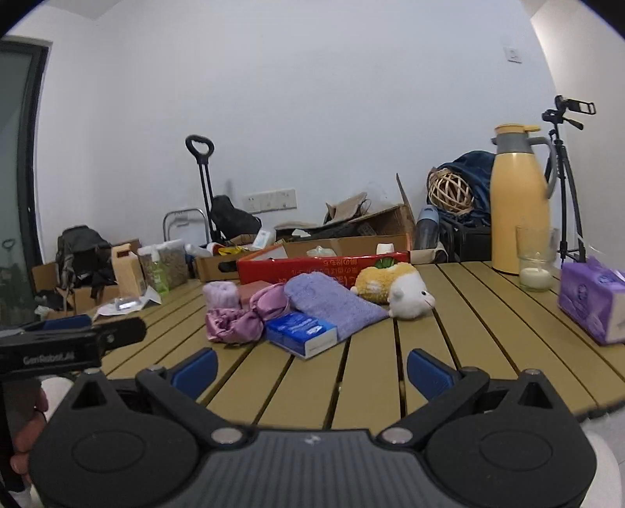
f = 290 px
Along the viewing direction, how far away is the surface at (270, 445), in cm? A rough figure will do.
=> Roughly 5 centimeters
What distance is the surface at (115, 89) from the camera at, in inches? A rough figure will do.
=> Roughly 49 inches
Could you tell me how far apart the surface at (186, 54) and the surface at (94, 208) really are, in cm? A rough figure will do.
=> Roughly 114 centimeters
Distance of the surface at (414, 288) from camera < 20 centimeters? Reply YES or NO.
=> NO
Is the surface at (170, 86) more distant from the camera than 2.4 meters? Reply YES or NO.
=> NO
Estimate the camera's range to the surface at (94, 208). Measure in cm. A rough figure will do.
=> Roughly 149 centimeters
